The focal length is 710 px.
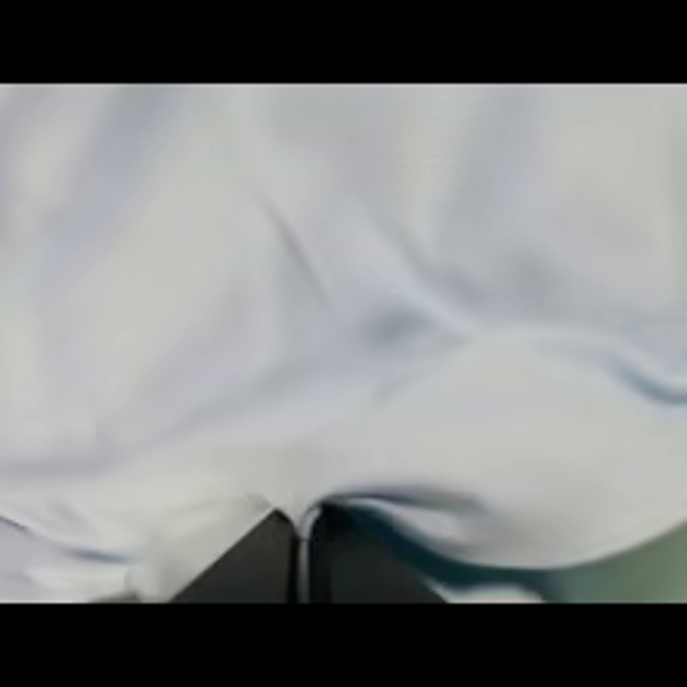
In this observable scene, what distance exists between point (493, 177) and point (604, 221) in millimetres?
38

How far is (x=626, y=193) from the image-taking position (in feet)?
0.732

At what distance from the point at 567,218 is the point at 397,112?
0.066 meters

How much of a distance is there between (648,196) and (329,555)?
0.144 m

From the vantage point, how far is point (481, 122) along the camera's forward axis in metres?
0.237

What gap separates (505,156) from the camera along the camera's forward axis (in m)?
0.237

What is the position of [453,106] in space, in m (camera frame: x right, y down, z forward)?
(0.036, -0.077, 0.240)

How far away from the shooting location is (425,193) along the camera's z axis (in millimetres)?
249

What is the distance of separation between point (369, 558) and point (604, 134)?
0.484 feet

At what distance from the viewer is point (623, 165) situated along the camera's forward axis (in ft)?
0.726

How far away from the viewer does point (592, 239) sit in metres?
0.233

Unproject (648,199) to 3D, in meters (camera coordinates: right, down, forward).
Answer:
(0.090, -0.042, 0.221)

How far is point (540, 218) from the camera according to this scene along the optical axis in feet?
0.779

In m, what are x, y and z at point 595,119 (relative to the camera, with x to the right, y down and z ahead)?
(0.074, -0.066, 0.221)

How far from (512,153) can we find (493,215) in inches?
0.80

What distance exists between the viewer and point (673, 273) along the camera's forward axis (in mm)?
224

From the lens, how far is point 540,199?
23.6cm
